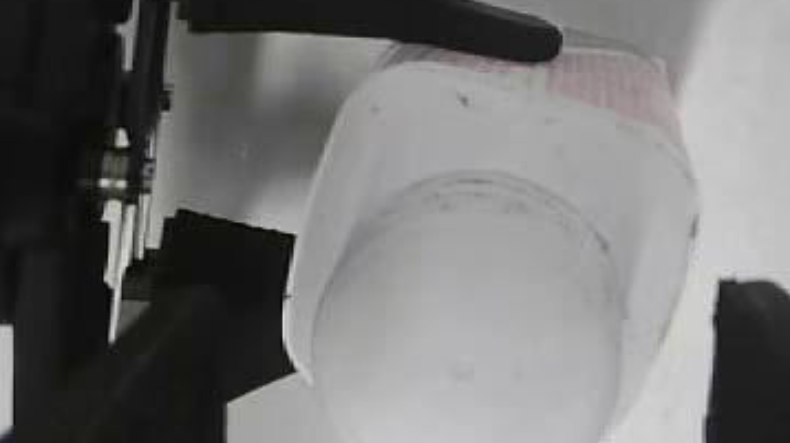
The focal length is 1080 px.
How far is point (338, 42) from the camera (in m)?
0.254
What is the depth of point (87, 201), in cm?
17.0
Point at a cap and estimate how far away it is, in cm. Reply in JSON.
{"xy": [464, 360], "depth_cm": 13.2}
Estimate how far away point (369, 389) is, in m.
0.134
